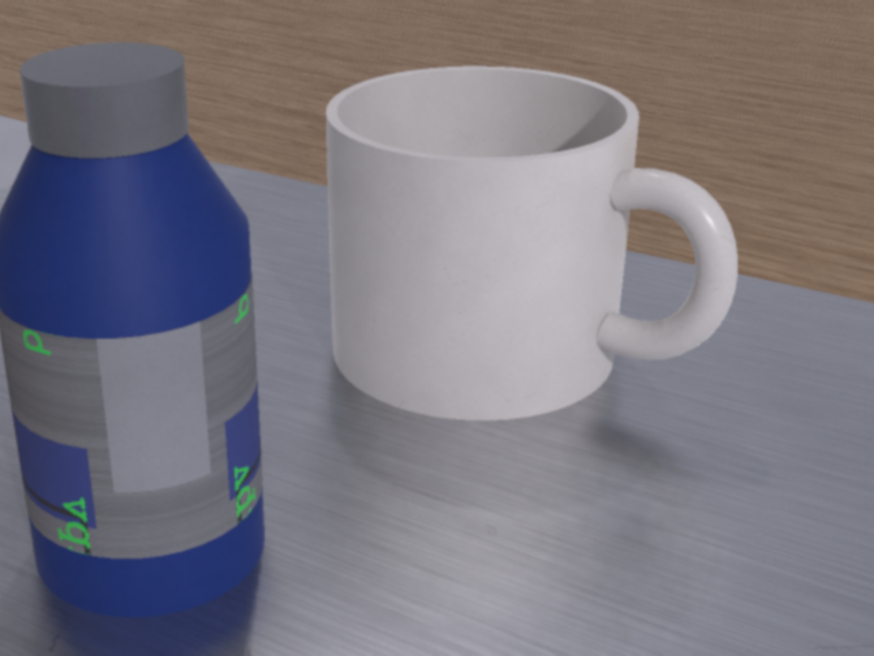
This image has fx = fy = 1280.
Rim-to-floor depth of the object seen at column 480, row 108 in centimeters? Approximately 6.8 cm
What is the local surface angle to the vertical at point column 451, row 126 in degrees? Approximately 0 degrees
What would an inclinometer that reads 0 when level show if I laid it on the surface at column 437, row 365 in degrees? Approximately 89 degrees
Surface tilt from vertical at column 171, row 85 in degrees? Approximately 0 degrees
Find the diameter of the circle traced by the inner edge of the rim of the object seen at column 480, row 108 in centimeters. Approximately 7.4 cm
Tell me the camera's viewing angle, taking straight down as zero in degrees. Approximately 63 degrees
